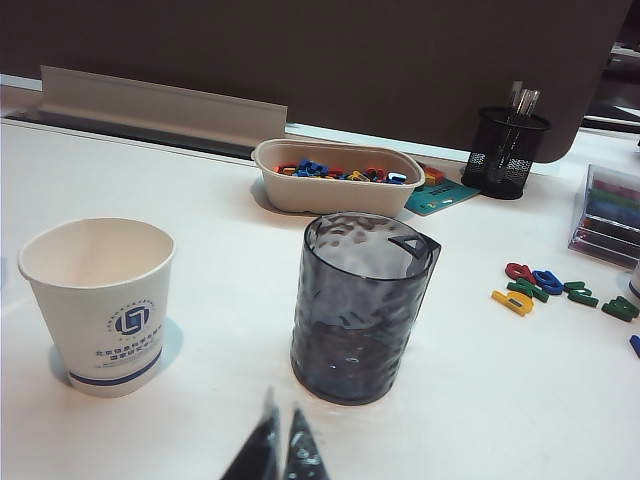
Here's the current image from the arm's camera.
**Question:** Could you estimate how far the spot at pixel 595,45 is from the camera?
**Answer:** 58.9 cm.

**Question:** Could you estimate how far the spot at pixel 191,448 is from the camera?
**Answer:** 24.3 cm.

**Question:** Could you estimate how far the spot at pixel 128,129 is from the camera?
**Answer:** 63.8 cm.

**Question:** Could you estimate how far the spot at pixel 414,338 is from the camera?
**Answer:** 34.1 cm.

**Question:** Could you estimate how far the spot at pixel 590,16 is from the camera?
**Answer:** 57.4 cm.

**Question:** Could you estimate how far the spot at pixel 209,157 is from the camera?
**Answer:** 58.7 cm.

